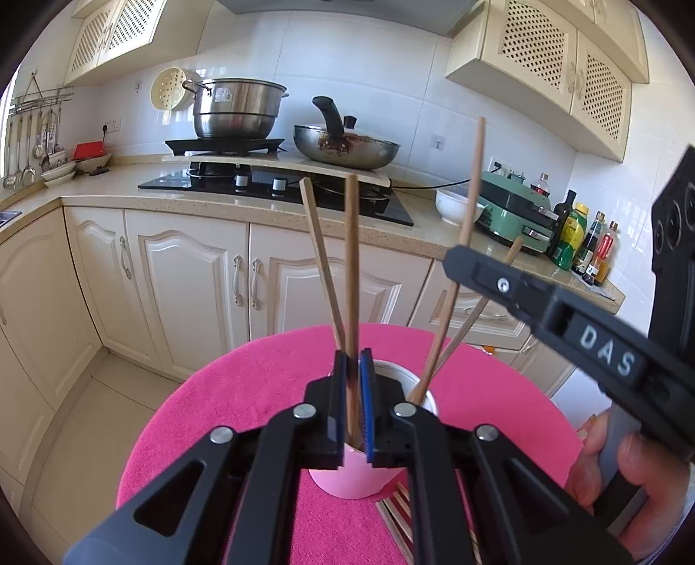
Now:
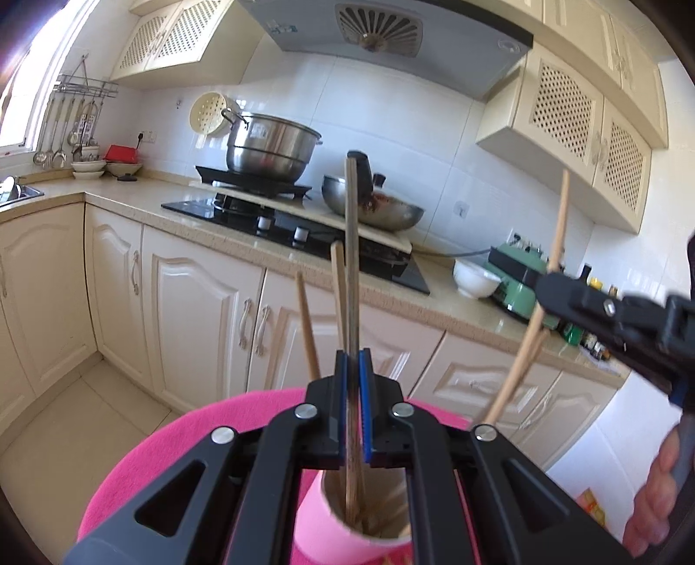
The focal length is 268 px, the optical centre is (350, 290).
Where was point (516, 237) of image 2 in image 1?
[496, 165]
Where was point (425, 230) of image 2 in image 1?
[404, 166]
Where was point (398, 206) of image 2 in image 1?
[372, 144]
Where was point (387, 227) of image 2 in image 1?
[364, 166]
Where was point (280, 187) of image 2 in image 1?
[253, 143]
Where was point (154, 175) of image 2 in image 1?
[126, 161]
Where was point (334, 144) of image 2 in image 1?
[300, 94]
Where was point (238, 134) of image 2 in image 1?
[202, 102]
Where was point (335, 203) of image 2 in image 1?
[309, 150]
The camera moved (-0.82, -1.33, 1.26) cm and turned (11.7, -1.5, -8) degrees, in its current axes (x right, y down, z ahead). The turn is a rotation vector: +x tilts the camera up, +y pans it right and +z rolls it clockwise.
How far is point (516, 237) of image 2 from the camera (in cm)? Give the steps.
Match in image 1: (496, 165)
Lens distortion: too large to triangulate
Depth ≈ 93.9 cm
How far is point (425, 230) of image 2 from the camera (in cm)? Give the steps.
Match in image 1: (404, 166)
Lens distortion: too large to triangulate
Depth ≈ 100.2 cm
